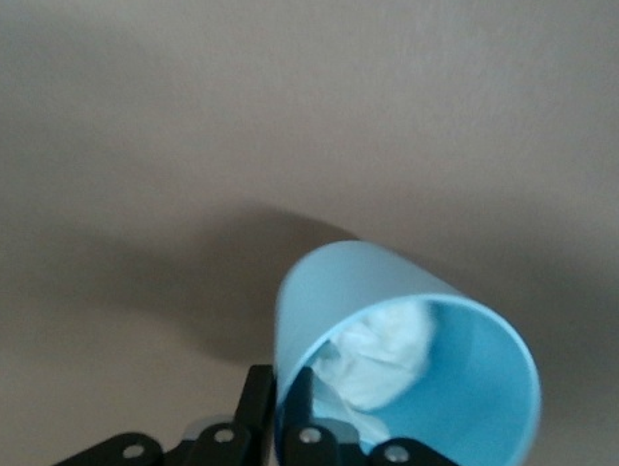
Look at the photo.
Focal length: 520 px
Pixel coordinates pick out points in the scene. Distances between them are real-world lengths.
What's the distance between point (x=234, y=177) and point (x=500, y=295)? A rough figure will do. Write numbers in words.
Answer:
Thirteen centimetres.
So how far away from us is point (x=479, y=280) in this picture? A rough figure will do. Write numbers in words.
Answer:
Twenty-four centimetres.
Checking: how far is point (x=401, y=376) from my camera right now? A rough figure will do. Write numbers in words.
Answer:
Twenty-one centimetres.
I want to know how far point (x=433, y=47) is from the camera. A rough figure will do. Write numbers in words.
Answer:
Twenty centimetres.
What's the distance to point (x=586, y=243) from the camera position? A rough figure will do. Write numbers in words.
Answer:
Twenty-three centimetres.
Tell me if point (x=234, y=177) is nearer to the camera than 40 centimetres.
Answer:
Yes.
